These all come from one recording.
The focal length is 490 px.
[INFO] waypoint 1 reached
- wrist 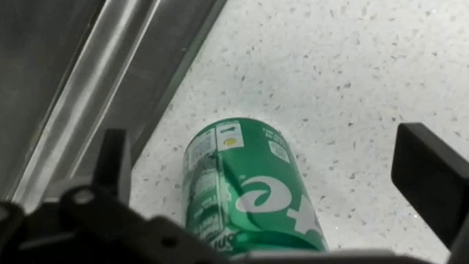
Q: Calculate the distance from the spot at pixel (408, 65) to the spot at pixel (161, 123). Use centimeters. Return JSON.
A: {"answer_cm": 13.1}
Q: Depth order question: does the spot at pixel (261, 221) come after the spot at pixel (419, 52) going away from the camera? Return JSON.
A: {"answer": false}
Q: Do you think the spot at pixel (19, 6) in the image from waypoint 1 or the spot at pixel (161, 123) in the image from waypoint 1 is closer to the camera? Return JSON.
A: {"answer": "spot at pixel (161, 123) in the image from waypoint 1"}
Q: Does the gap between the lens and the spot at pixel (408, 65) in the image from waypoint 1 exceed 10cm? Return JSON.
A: {"answer": true}
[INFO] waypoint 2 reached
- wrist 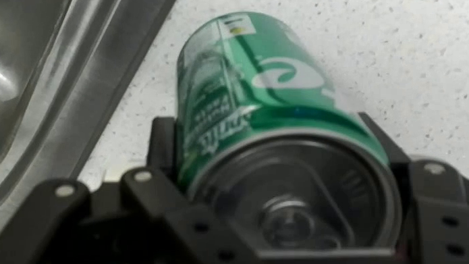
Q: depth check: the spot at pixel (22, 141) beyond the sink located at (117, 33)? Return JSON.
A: {"answer": true}
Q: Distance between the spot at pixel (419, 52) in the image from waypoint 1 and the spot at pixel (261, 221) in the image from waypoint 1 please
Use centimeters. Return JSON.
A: {"answer_cm": 13.4}
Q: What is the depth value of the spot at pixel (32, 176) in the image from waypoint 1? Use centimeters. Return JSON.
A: {"answer_cm": 24.3}
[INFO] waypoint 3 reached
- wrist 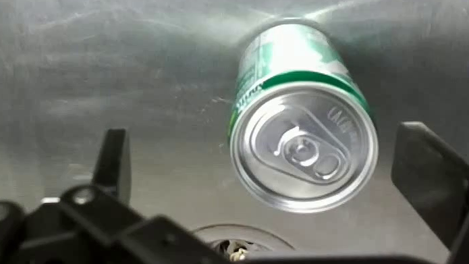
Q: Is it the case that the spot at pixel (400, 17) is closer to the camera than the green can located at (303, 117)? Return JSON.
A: {"answer": false}
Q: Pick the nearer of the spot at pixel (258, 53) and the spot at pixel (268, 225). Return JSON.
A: {"answer": "spot at pixel (258, 53)"}
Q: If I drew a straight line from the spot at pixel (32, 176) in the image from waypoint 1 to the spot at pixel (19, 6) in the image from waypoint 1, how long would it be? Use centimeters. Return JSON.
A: {"answer_cm": 15.6}
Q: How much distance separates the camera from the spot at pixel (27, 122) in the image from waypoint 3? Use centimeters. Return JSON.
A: {"answer_cm": 29.5}
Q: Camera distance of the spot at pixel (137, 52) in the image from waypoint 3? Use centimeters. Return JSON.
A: {"answer_cm": 27.7}
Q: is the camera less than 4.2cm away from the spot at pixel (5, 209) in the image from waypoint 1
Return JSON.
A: {"answer": false}
